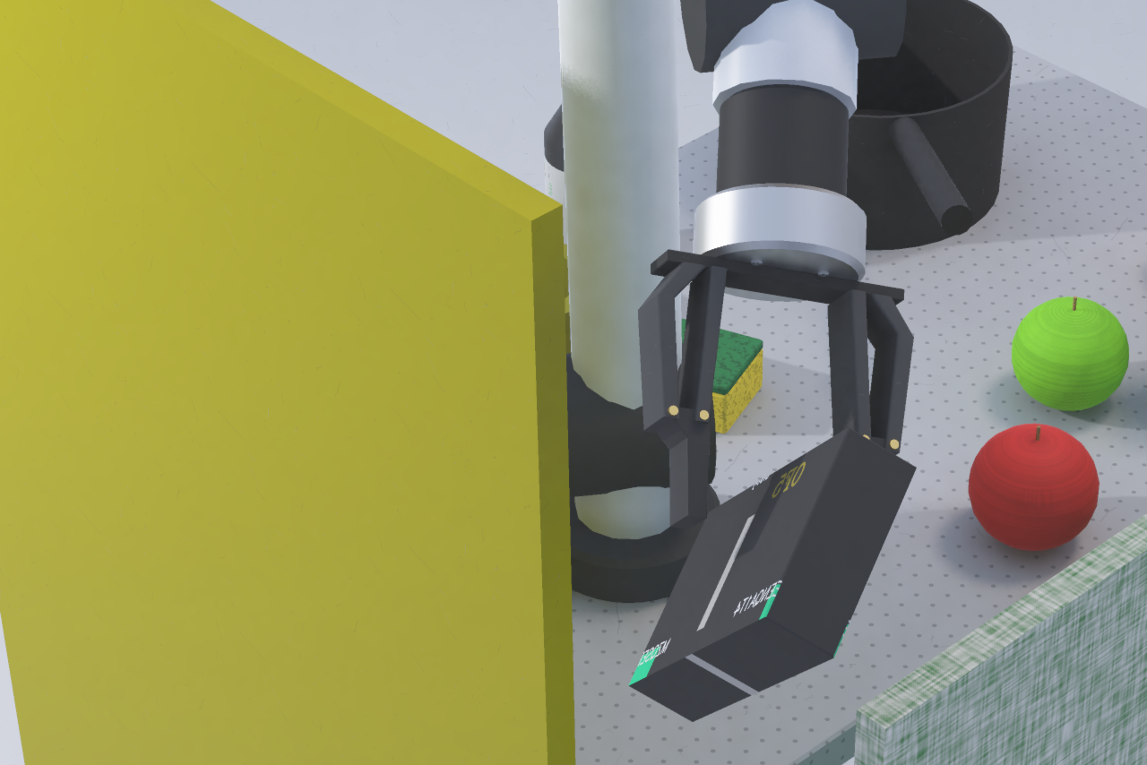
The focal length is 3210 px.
Question: Is the box near 774,578 nearer than 0.8 m to the camera or not?
Answer: no

Question: In this picture, how far from the camera is the spot at 1037,38? Report lengths in metres.
Answer: around 4.01 m

Question: what depth is the spot at 978,452 at
Report lengths in metres.
Answer: around 2.06 m

Question: Say how much deeper the spot at 930,219 sits than the spot at 988,510. Report lengths in metres.
Answer: around 0.31 m

Question: What is the distance between the camera and the spot at 645,657? Report lengths in metres.
Answer: around 1.53 m

Question: Need depth of the spot at 735,424 from the camera. Report lengths in metres.
Answer: around 2.18 m

Question: Distance of the spot at 590,572 from the lens? Report lengths in metres.
Answer: around 2.02 m

Question: How far apart, point to point, are the box near 774,578 and the spot at 988,510? Report lengths in metres.
Answer: around 0.66 m

